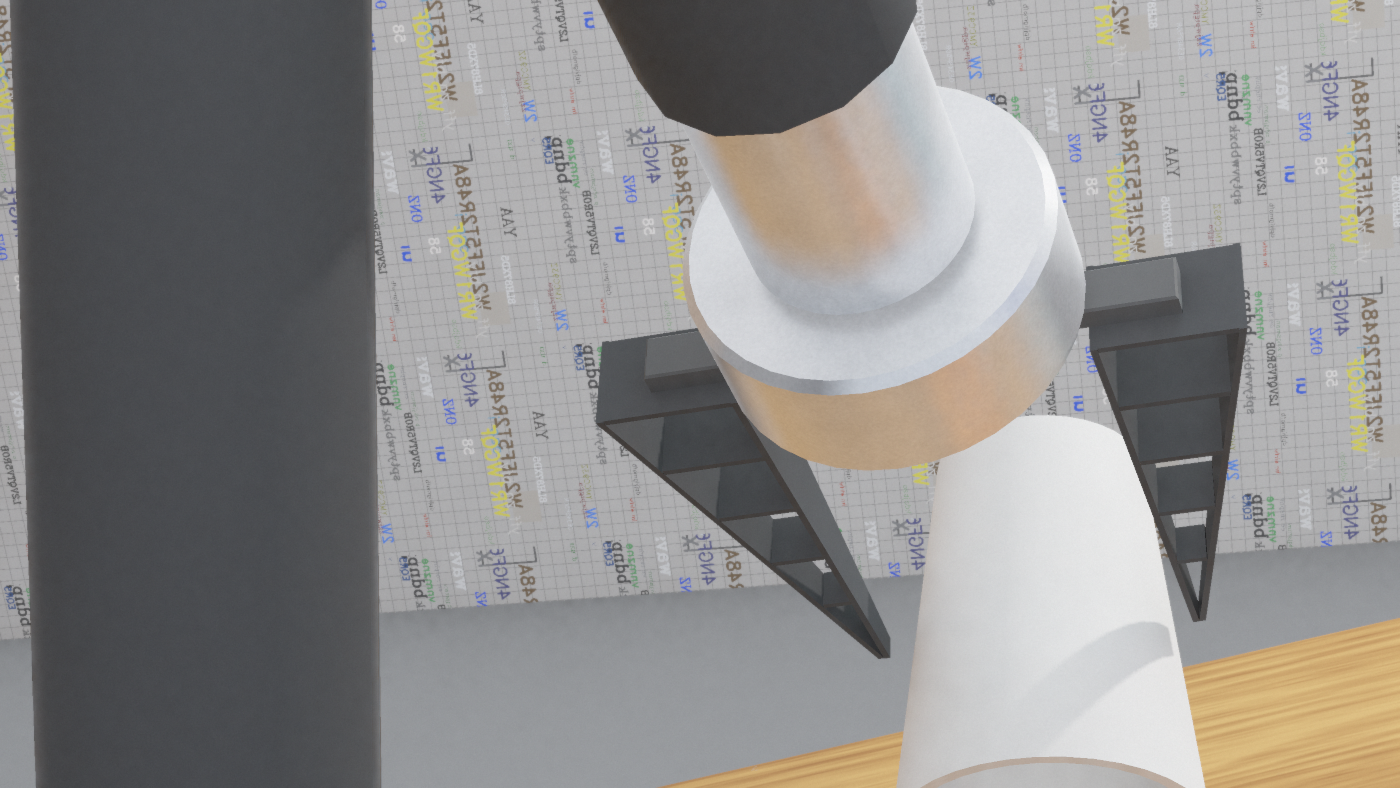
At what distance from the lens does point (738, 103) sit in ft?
1.539

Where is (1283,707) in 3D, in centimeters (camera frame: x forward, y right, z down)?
(102.6, 21.8, 11.7)

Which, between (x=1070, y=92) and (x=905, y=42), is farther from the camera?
(x=1070, y=92)

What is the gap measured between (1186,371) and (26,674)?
3.081m

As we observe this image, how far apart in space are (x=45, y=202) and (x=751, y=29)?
12.2 centimetres

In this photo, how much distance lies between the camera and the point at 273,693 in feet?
1.324

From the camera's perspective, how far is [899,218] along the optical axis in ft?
1.654

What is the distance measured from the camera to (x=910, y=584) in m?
3.393

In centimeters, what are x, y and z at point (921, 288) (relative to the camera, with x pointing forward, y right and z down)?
(52.3, 4.2, -2.0)

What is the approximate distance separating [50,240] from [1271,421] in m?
3.002

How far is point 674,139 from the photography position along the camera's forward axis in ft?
10.655

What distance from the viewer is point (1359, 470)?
330.6cm

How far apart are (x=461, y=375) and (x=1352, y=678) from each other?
7.902 feet

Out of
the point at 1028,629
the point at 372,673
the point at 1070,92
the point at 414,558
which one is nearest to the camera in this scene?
the point at 372,673

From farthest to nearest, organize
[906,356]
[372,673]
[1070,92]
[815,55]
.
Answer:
[1070,92], [906,356], [815,55], [372,673]

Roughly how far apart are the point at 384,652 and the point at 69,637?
3.024 meters

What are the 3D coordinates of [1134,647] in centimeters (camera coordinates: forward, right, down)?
(63.3, 10.0, 5.8)

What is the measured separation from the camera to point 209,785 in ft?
1.321

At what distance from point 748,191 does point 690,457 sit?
110 mm

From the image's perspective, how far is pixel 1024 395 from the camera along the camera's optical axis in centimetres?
53.2

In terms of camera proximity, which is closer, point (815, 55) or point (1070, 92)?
point (815, 55)

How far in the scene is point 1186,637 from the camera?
3162 millimetres
